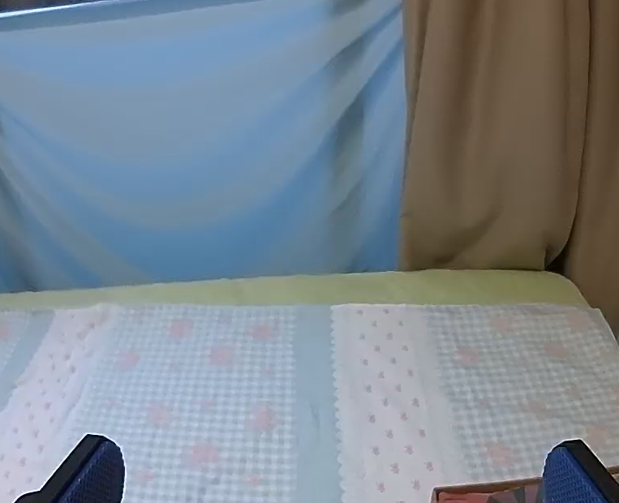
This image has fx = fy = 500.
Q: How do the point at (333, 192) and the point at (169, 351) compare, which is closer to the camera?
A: the point at (169, 351)
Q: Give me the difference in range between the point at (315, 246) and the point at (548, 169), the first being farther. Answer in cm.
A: 34.3 cm
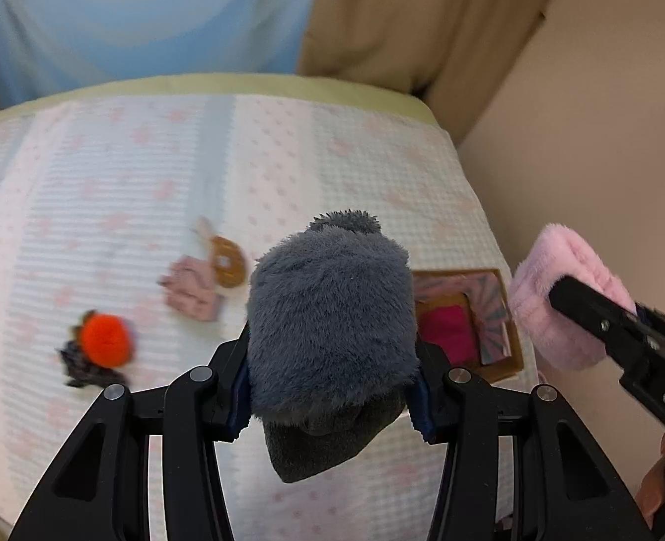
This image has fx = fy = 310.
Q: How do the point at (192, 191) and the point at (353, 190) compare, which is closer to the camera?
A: the point at (192, 191)
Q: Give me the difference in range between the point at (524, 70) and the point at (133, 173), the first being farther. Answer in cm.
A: 8.6 cm
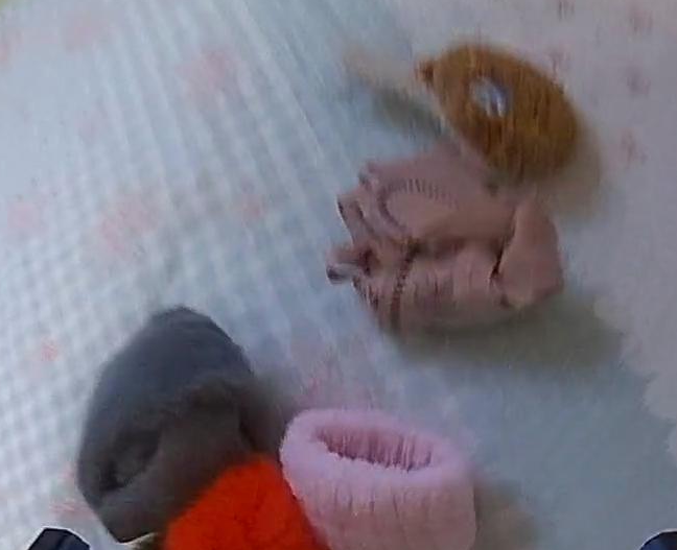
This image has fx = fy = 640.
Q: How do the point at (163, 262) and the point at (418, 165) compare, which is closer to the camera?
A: the point at (418, 165)
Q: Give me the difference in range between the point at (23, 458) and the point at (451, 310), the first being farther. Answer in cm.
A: 10.8 cm
